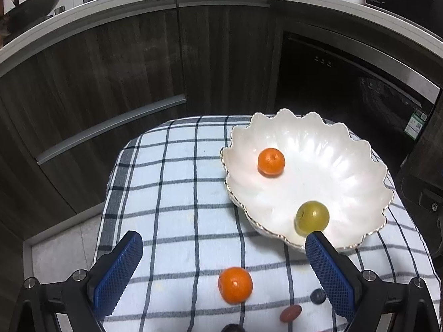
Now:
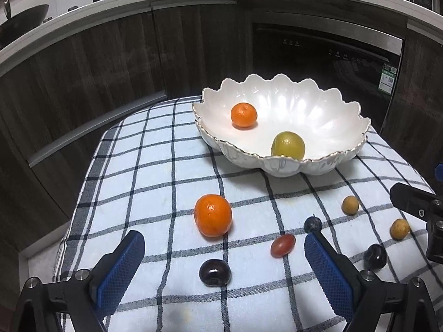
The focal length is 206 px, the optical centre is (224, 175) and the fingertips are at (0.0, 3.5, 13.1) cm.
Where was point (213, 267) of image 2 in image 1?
[232, 331]
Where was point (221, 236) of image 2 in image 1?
[240, 302]
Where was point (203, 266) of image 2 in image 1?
[224, 330]
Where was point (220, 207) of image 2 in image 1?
[243, 284]
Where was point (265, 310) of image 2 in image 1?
out of view
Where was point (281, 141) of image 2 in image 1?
[309, 213]
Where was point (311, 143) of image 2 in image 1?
[333, 200]
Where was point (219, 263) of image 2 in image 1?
[237, 328]
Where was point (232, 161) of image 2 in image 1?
[256, 229]
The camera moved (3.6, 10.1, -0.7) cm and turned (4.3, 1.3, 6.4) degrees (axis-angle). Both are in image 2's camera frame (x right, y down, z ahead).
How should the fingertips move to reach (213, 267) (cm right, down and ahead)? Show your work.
In image 1: (232, 331)
Lens distortion: too large to triangulate
Depth ≈ 17.0 cm
Right of the camera ≈ -0.9 cm
Down from the camera ≈ 8.2 cm
From the fingertips = (right, down, depth) - fingertips = (-0.9, 8.2, 17.0) - (0.0, 3.5, 13.1) = (-0.9, 4.7, 3.9) cm
Would the fingertips close on that exact spot? no
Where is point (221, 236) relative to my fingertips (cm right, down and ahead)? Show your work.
In image 1: (240, 302)
Lens distortion: too large to triangulate
Depth ≈ 21.6 cm
Right of the camera ≈ -0.3 cm
Down from the camera ≈ 6.6 cm
From the fingertips = (right, down, depth) - fingertips = (-0.3, 6.6, 21.6) - (0.0, 3.5, 13.1) = (-0.3, 3.1, 8.5) cm
Would the fingertips close on that exact spot? no
